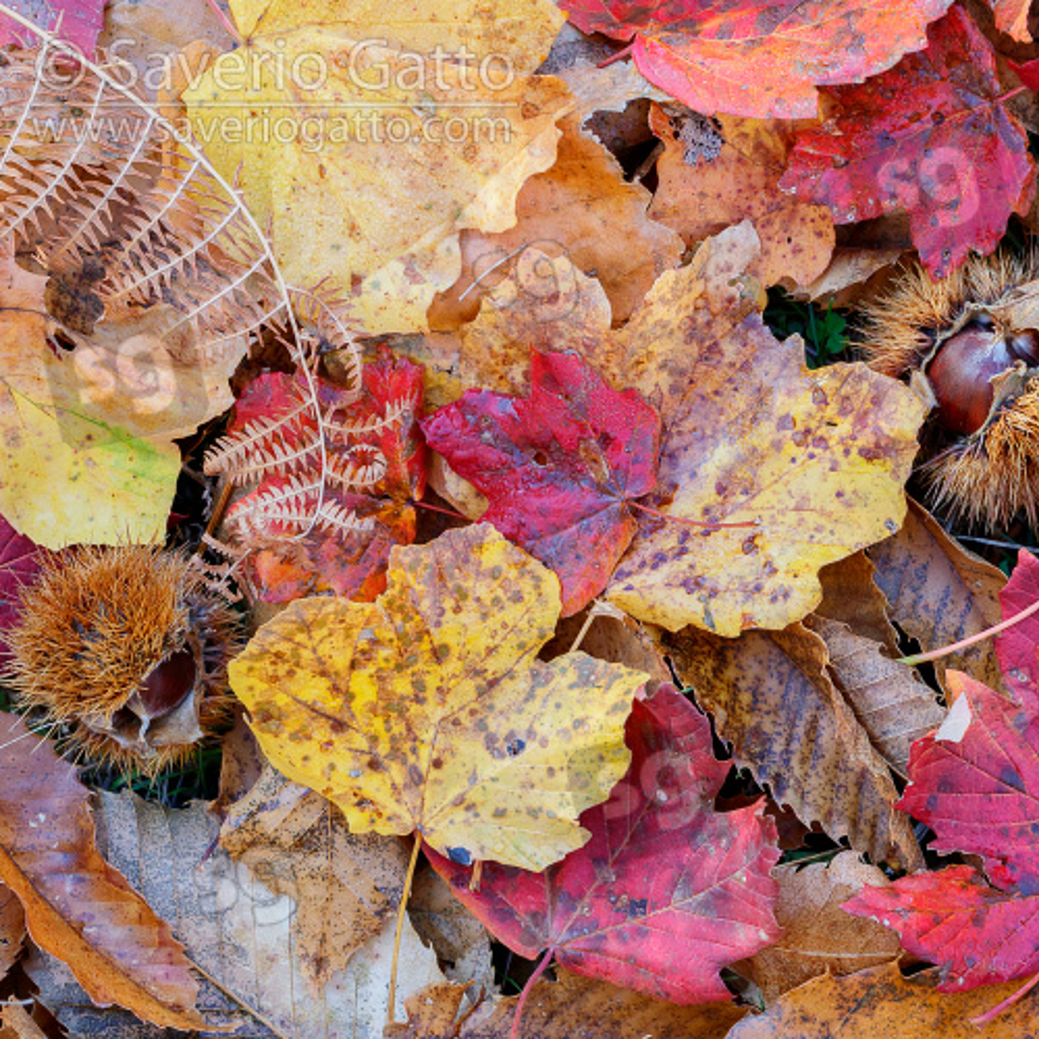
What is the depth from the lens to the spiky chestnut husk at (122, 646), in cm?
64.9
